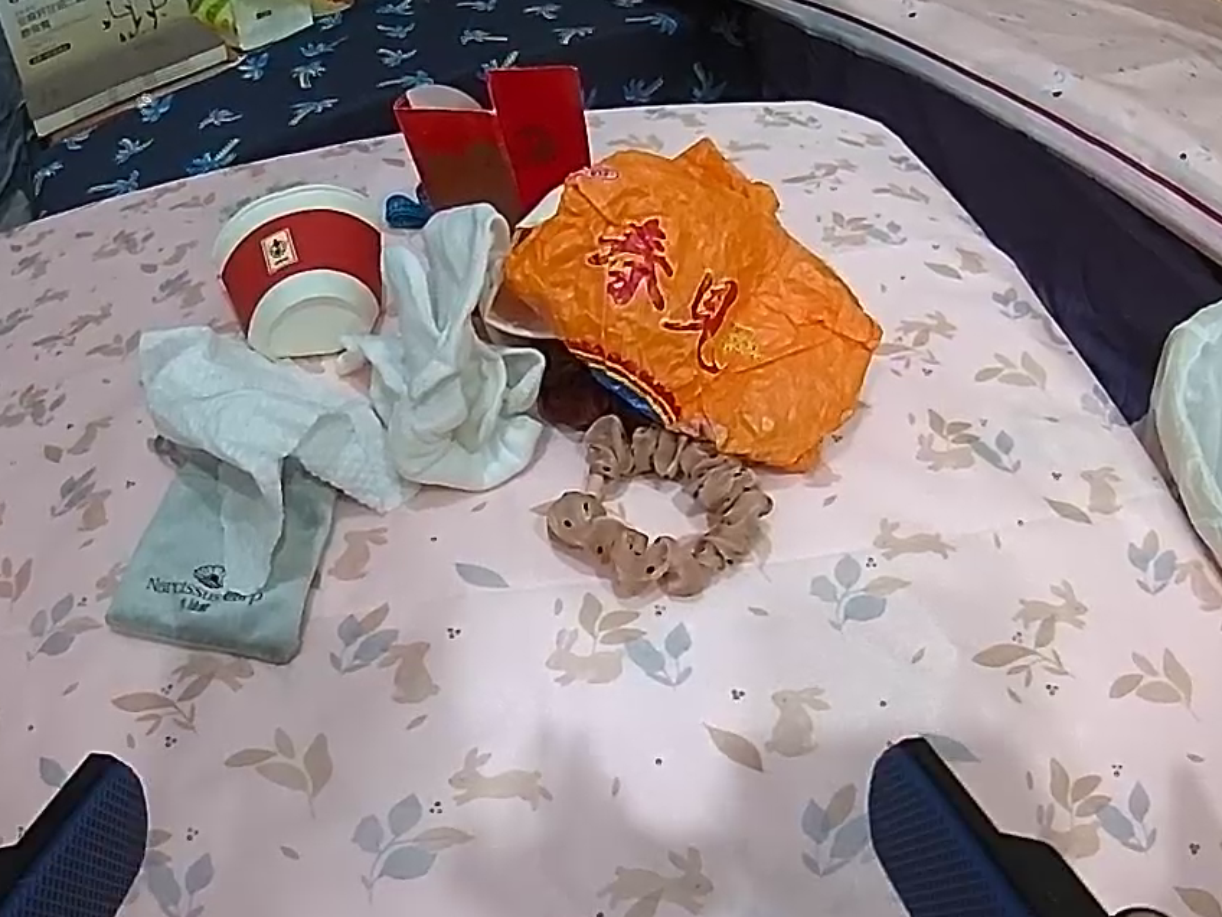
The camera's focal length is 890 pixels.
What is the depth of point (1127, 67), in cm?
51.5
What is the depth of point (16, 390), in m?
0.430
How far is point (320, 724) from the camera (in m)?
0.273
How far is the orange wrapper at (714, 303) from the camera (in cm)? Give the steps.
Actual size ≈ 13.2 cm
Edge pixels: (563, 184), (851, 411)
Size in pixels = √((851 - 563)² + (411 - 184)²) = 367 px
Distance from the camera = focal length × actual size / size in pixels = 890 × 13.2 / 367 = 32.0 cm
